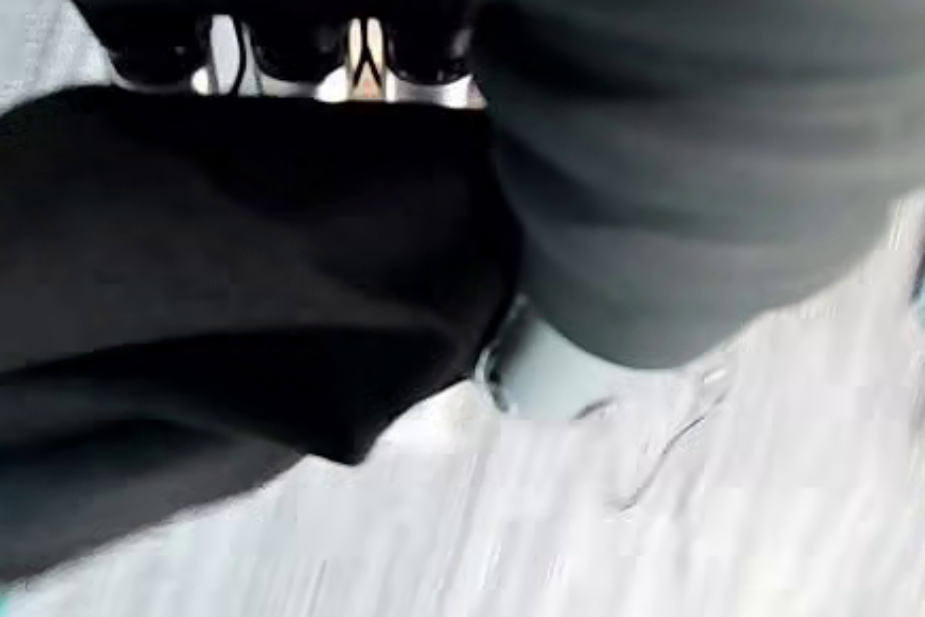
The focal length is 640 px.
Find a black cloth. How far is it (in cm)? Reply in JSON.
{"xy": [136, 302], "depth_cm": 8.9}
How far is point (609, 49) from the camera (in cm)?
5.8
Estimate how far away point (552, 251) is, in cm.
7.8
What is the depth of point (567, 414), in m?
0.108
